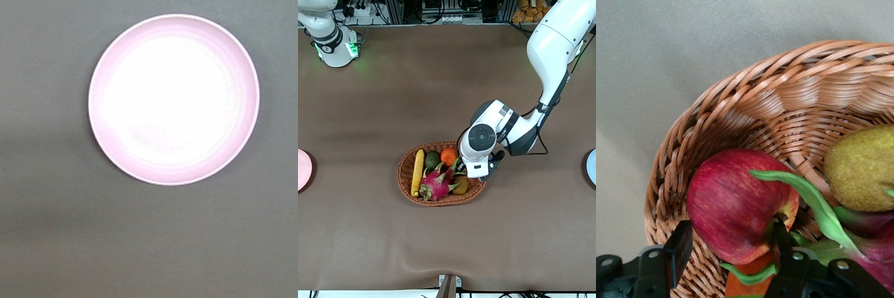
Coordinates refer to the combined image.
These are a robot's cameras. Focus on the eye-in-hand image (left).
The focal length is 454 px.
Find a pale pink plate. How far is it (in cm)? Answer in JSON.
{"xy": [173, 100], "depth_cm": 53.8}
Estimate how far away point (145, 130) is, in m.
0.549
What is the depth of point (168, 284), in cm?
60.5
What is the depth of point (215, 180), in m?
0.564
